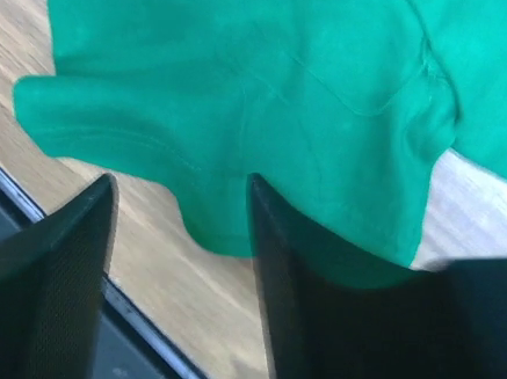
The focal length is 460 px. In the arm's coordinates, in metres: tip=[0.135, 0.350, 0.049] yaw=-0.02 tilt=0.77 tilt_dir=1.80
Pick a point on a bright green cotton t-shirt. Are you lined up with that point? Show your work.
Bright green cotton t-shirt: at (309, 16)
Where the gripper would land if it went straight down: (203, 163)
Gap right in the picture ≈ 0.040 m
Gap up in the picture ≈ 0.055 m
Picture right, in the arm's axes = (cos(yaw), sin(yaw)) = (cos(-0.02), sin(-0.02)) = (1.000, -0.020)
Picture up, in the arm's axes = (-sin(yaw), cos(yaw)) = (0.020, 1.000)
Move = gap right × picture right + gap up × picture up = 0.040 × (1.000, -0.020) + 0.055 × (0.020, 1.000) = (0.041, 0.054) m
Target = tip + move = (0.135, 0.350) + (0.041, 0.054) = (0.176, 0.404) m
Length of the move = √(0.041² + 0.054²) = 0.068 m
Lined up (within 0.02 m)? 0.068 ≥ 0.02, so no
